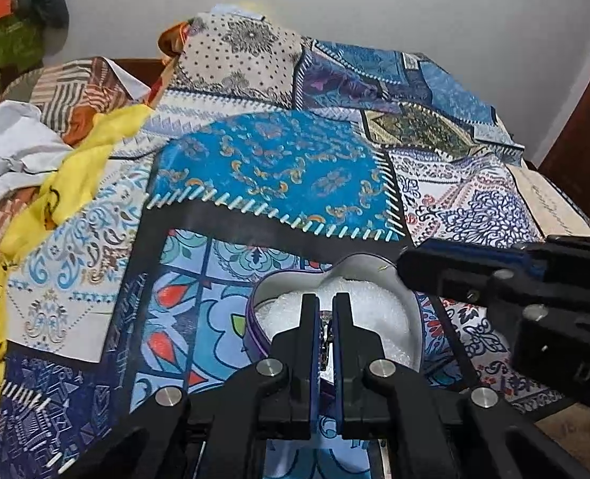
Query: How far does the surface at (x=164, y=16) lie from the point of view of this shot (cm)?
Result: 111.5 cm
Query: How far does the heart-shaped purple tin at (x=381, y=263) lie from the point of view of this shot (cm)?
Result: 20.4 cm
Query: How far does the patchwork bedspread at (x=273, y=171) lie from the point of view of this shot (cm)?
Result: 29.3 cm
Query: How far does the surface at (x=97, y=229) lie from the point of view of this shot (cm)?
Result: 22.1 cm
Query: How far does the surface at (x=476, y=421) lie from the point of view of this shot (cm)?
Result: 5.6 cm
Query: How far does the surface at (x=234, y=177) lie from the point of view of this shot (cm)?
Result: 25.6 cm
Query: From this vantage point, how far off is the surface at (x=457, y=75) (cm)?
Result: 143.3 cm
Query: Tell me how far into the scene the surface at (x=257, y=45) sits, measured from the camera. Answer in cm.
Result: 51.9 cm
